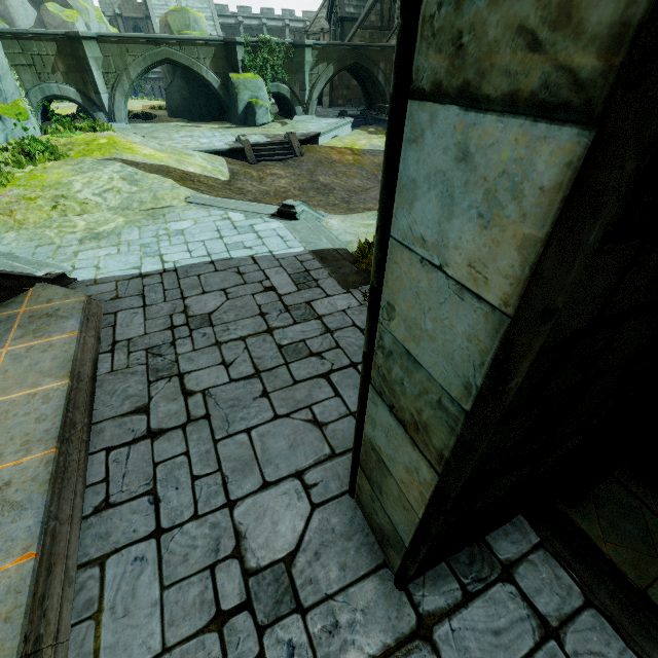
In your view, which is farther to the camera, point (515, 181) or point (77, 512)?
point (77, 512)

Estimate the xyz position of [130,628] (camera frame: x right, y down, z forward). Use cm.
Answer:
(-167, 251, 276)

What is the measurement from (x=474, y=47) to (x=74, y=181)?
45.4 feet

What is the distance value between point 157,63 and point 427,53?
96.2ft

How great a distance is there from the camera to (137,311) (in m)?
6.25

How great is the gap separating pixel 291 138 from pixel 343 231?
1260 centimetres

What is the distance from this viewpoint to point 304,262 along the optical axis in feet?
25.7

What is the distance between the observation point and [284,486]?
3689mm

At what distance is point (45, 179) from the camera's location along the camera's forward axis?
10.8 meters

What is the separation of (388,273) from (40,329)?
20.0 ft

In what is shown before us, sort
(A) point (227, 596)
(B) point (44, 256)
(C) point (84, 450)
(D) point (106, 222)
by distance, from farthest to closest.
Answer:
(D) point (106, 222) > (B) point (44, 256) > (C) point (84, 450) > (A) point (227, 596)

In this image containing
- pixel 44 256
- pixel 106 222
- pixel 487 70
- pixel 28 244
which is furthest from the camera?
pixel 106 222

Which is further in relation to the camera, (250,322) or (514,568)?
(250,322)

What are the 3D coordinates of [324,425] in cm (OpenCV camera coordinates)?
(-6, 126, 432)

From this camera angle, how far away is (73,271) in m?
7.34

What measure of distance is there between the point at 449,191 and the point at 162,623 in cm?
386

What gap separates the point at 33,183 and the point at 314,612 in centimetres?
1393

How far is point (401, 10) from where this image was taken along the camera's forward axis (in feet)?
4.00

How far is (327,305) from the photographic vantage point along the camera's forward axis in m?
6.44

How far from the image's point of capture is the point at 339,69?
26781 millimetres

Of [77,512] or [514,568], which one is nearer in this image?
[514,568]

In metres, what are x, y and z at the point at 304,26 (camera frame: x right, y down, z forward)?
(-3.93, -49.27, 53.53)

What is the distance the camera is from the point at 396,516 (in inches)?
104
